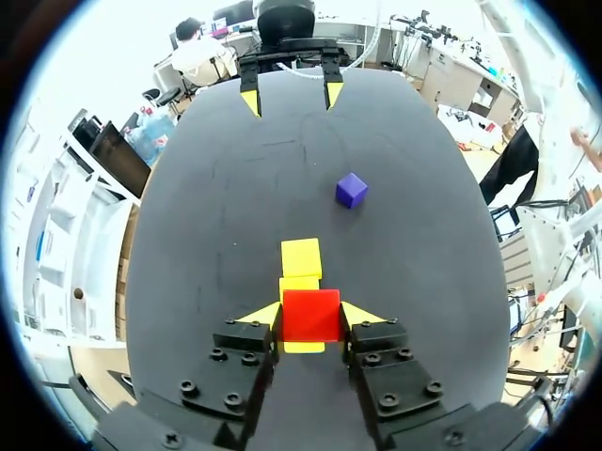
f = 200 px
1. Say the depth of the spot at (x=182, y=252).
The depth is 25.8 cm.
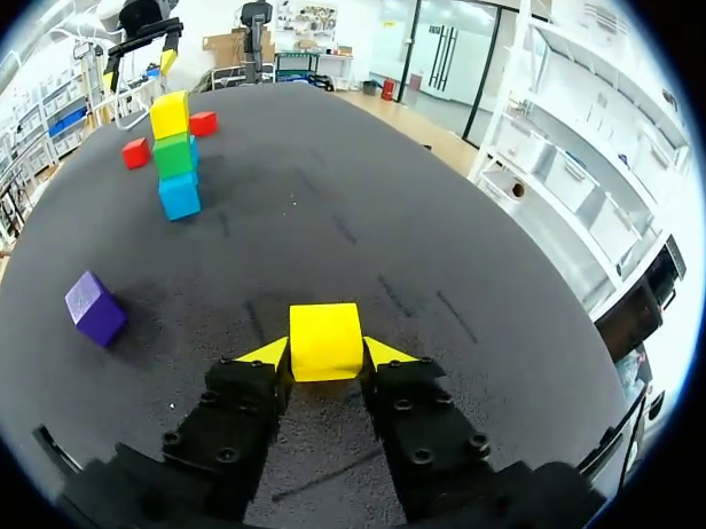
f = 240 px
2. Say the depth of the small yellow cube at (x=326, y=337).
The depth is 9.3 cm.
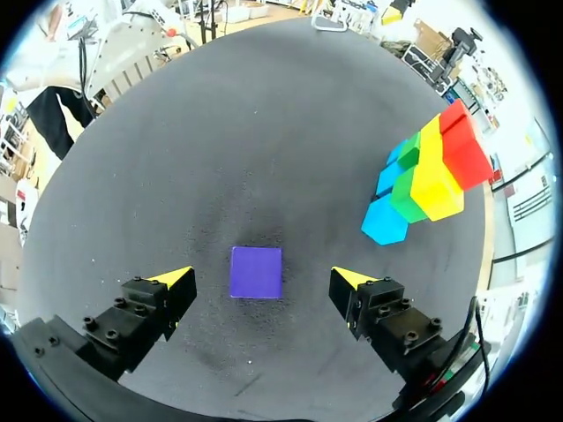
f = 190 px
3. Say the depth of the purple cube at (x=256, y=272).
The depth is 9.7 cm.
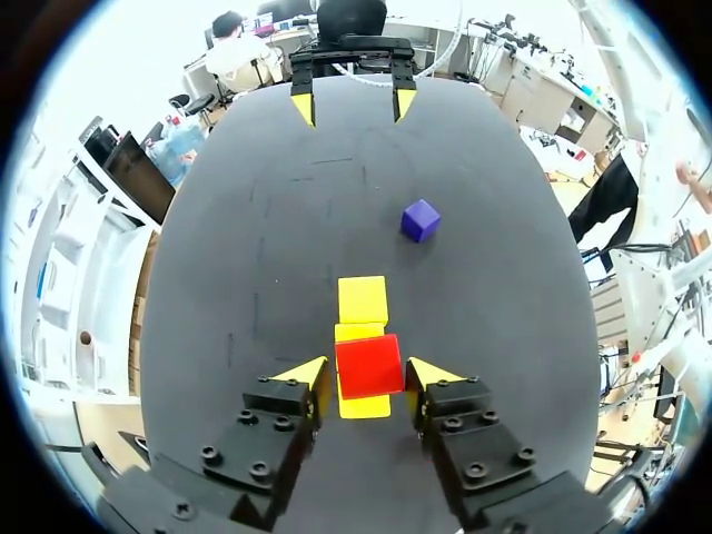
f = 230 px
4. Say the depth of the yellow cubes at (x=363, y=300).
The depth is 14.8 cm.
